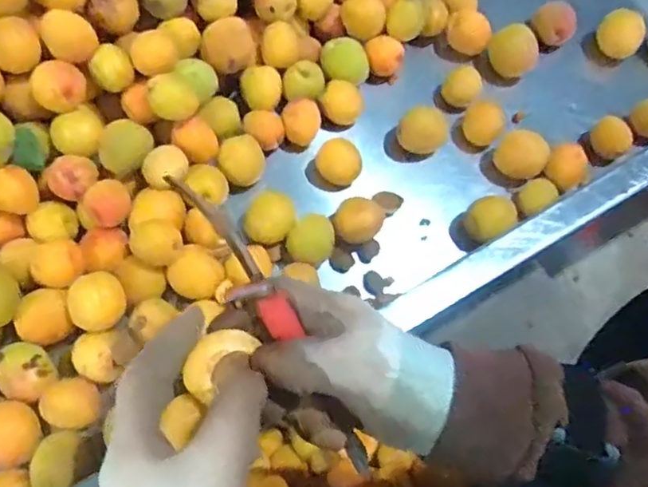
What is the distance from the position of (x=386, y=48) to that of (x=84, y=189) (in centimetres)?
29.4

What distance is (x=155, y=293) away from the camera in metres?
0.457

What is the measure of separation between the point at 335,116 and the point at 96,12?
214 millimetres

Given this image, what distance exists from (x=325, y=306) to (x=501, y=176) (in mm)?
276

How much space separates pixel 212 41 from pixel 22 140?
17.2cm

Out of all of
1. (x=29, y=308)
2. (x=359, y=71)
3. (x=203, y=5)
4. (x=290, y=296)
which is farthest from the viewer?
(x=359, y=71)

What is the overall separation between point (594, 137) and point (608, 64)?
10.0 centimetres

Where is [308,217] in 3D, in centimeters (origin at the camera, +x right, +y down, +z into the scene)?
(-1.2, -2.1, 48.1)

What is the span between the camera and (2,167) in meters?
0.439

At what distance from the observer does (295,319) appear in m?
0.332

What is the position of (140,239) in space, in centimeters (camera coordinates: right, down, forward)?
(-13.6, -0.3, 44.0)

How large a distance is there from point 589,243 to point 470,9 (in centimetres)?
51.0

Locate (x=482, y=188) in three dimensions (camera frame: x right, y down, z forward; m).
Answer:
(0.142, -0.050, 0.547)

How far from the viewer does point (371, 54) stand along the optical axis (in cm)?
55.3

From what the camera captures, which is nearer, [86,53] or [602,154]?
[86,53]

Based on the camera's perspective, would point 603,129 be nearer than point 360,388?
No

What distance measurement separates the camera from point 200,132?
0.486 m

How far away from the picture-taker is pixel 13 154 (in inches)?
17.76

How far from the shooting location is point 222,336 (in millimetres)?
317

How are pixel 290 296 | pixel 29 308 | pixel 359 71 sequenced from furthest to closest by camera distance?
pixel 359 71 → pixel 29 308 → pixel 290 296

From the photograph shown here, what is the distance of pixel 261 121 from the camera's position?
1.700 feet

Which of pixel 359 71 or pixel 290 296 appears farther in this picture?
pixel 359 71

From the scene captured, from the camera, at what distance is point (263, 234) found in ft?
1.552
